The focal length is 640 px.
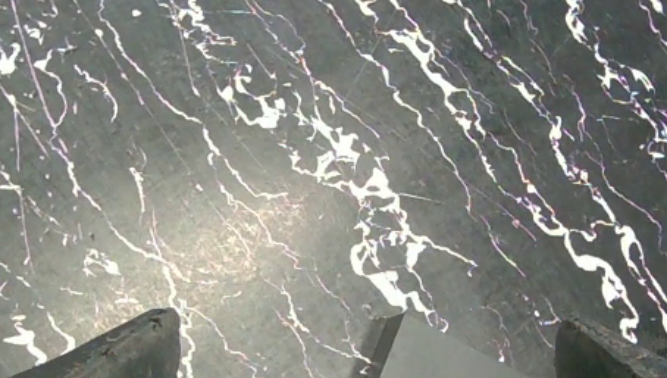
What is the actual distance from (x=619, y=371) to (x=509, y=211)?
1.165 feet

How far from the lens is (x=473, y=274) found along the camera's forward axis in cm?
42.7

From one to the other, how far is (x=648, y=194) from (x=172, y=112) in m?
0.371

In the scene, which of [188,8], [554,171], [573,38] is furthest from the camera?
[573,38]

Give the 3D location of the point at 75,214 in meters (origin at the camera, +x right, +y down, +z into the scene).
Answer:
(-0.143, 0.015, 0.362)

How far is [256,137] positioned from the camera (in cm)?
41.1

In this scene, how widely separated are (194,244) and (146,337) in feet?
0.822

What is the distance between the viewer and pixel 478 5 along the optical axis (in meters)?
0.507

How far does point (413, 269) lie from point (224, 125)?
0.498 feet

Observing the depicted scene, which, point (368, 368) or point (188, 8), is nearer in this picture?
point (368, 368)

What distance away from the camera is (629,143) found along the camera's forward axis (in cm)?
51.2

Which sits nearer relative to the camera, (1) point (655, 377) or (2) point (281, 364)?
(1) point (655, 377)

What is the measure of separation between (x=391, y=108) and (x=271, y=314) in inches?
6.65

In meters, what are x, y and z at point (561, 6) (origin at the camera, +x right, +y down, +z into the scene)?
(0.192, -0.152, 0.536)

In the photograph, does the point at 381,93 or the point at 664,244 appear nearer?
the point at 381,93

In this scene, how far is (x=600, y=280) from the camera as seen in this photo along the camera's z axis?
45.9cm

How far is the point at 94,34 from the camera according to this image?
401 mm

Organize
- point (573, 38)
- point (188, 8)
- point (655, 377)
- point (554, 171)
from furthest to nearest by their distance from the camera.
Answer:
point (573, 38) → point (554, 171) → point (188, 8) → point (655, 377)

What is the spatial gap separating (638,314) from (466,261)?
0.493ft

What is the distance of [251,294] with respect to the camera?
0.377m

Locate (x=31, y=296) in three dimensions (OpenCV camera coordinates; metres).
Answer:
(-0.159, 0.057, 0.341)

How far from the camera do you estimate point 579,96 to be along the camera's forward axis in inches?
20.09

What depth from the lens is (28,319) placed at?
1.105 ft
